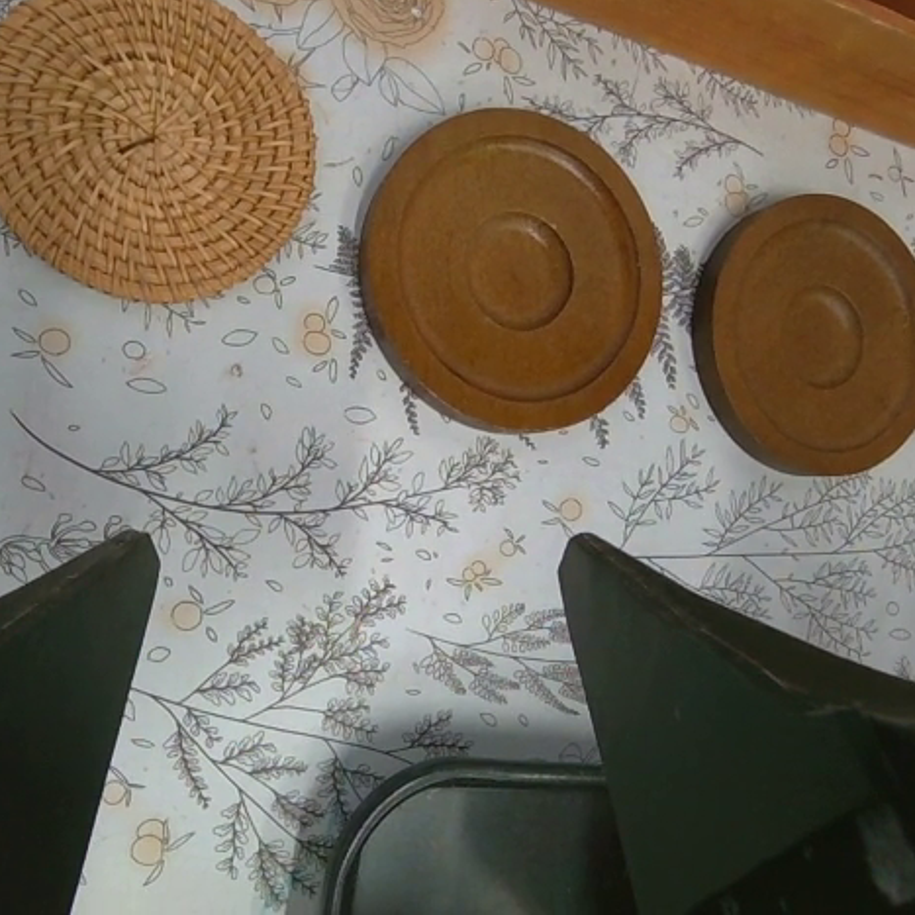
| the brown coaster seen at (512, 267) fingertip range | 14.6 cm |
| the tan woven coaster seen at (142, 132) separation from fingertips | 15.1 cm |
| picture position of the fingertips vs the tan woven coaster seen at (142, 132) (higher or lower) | lower |
